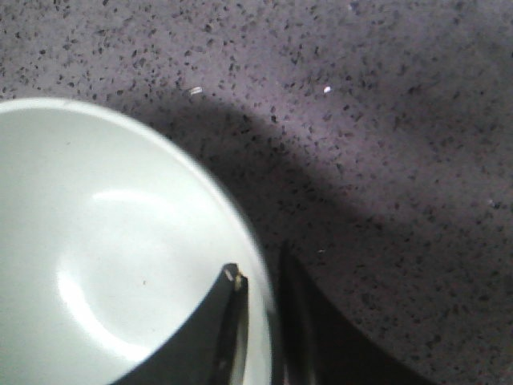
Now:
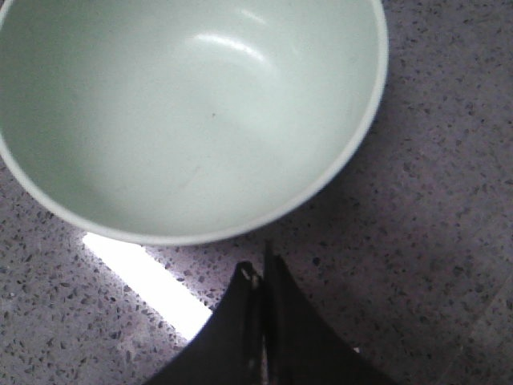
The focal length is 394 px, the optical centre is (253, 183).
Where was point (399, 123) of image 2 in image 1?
[348, 246]
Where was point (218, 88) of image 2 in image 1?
[135, 259]
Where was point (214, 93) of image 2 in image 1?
[132, 265]
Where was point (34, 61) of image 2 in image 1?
out of view
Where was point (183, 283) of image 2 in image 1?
out of view
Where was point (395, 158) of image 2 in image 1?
[350, 291]
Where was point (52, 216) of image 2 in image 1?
out of view
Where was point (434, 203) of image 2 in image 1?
[401, 336]
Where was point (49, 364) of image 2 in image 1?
out of view
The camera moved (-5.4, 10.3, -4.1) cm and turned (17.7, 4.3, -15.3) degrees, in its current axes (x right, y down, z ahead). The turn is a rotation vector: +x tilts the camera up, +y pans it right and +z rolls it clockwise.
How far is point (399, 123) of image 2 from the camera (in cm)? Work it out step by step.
In image 1: (348, 246)
Lens distortion: small
Without the rotation = (348, 246) rotated by (-17.7, -4.3, 15.3) degrees = (287, 401)
Shift in y = 401 - 123 = 278 px
Pixels from centre = 401 - 183 = 218 px
Depth = (focal length × move down - pixels from centre × move ahead) / shift = (394 × 10.3 - 218 × (-4.1)) / 278 = (4058.2 - (-893.8)) / 278 = 4952 / 278 = 17.8 cm
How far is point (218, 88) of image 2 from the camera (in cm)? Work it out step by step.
In image 1: (135, 259)
Lens distortion: small
Without the rotation = (135, 259) rotated by (-17.7, -4.3, 15.3) degrees = (52, 356)
Shift in y = 356 - 88 = 268 px
Pixels from centre = 356 - 183 = 173 px
Depth = (focal length × move down - pixels from centre × move ahead) / shift = (394 × 10.3 - 173 × (-4.1)) / 268 = (4058.2 - (-709.3)) / 268 = 4767.5 / 268 = 17.8 cm
